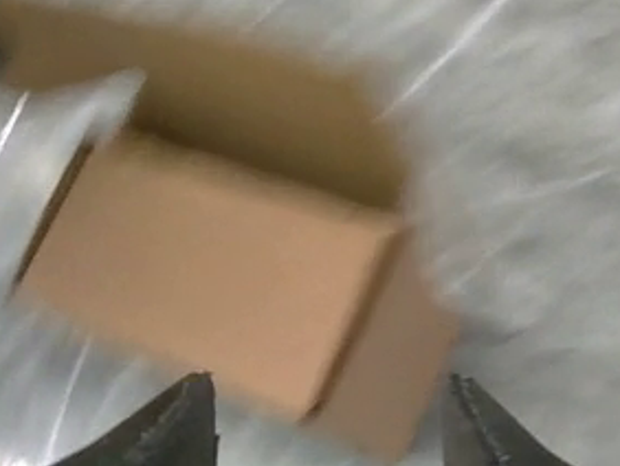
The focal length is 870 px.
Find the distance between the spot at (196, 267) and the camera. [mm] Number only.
248
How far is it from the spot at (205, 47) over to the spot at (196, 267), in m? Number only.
0.06
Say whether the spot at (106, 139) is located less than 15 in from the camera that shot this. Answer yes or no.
Yes
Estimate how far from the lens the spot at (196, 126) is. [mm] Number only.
273
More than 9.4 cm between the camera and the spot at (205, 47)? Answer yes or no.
Yes
